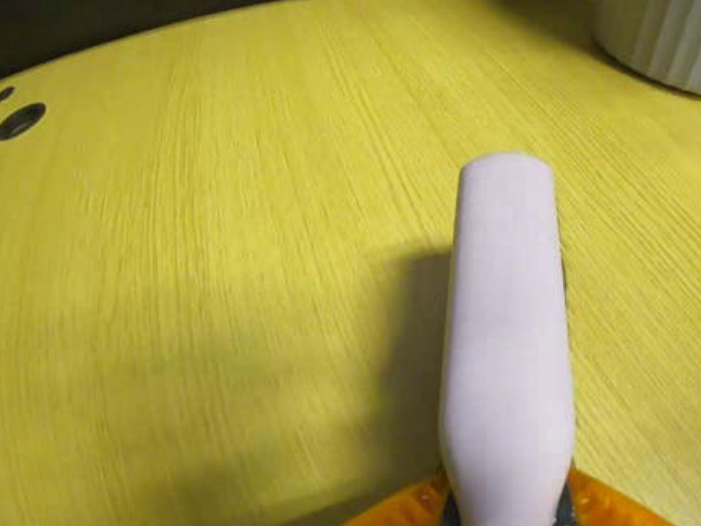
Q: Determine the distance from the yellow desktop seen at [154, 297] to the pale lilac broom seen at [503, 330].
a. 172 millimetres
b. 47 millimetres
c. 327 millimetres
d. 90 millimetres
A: a. 172 millimetres
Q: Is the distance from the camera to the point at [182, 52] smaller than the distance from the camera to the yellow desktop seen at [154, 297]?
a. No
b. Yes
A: a. No
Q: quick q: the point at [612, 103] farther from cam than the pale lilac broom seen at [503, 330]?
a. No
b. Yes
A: b. Yes
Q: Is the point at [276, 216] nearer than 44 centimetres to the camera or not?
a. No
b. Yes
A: b. Yes
